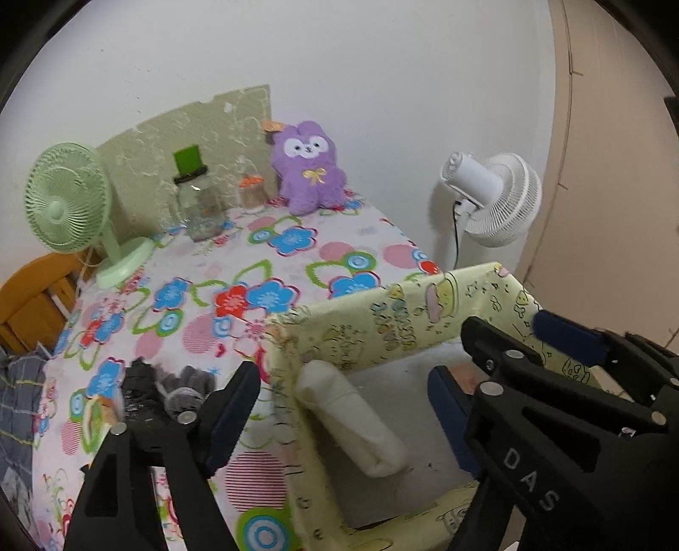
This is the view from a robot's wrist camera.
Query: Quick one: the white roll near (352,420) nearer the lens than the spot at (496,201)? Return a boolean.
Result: True
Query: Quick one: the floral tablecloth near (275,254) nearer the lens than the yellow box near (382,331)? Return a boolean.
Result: False
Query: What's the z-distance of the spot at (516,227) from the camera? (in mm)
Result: 518
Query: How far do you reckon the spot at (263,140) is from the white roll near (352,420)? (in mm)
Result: 584
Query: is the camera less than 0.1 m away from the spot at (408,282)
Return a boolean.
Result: False
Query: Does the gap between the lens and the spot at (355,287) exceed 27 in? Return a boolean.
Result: False
